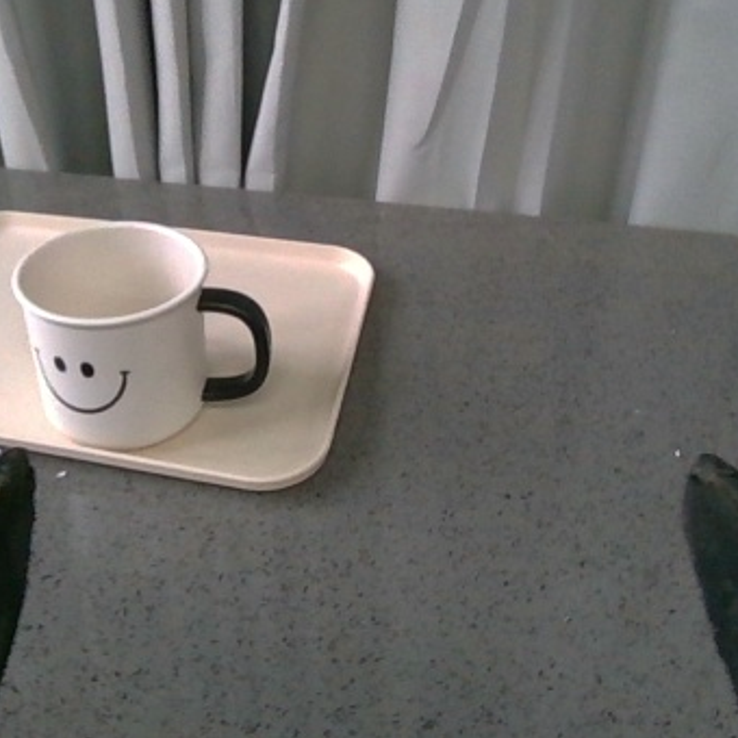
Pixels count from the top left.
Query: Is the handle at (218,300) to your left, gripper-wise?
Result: yep
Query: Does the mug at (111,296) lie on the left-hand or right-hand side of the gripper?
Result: Left for the mug at (111,296).
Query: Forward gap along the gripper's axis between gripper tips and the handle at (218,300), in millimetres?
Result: The handle at (218,300) is 290 millimetres ahead.
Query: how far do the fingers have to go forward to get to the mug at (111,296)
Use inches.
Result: Close to 13 inches.
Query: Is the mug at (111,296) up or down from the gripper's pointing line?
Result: Move down.
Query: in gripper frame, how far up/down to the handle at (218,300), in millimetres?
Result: It's 152 millimetres down in the gripper's frame.
